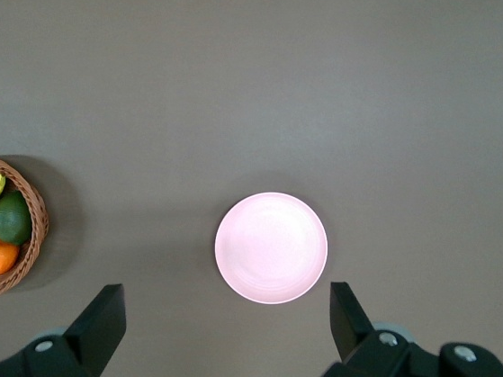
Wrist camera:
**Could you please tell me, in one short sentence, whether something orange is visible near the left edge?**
Yes, there is something orange near the left edge.

**For a 0.4 meters opening, is the pink plate at pixel (x=271, y=248) narrow enough? Answer in JSON.**
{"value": true}

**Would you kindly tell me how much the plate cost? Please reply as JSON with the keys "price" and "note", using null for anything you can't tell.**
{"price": null, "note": "The photo doesn't show what the plate cost, so I can't tell."}

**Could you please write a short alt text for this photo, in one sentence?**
A round pink plate sits on a plain grey surface, with part of a wicker basket of fruit at the left edge and dark gripper parts at the bottom.

